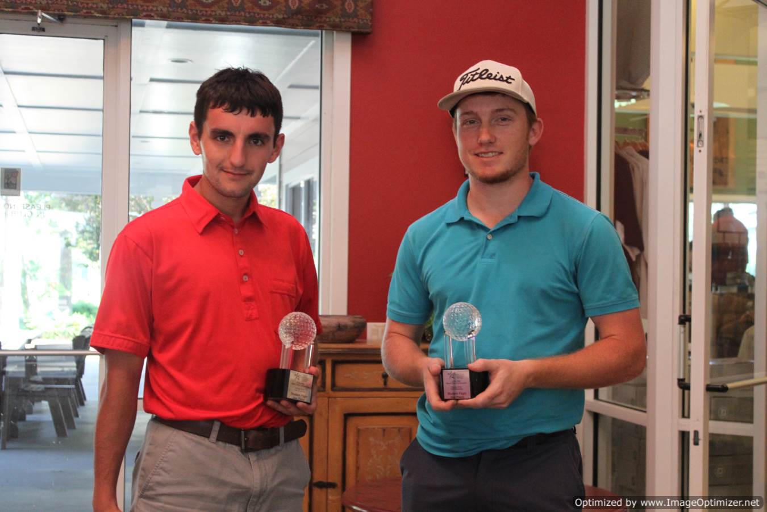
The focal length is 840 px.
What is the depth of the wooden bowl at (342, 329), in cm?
366.6
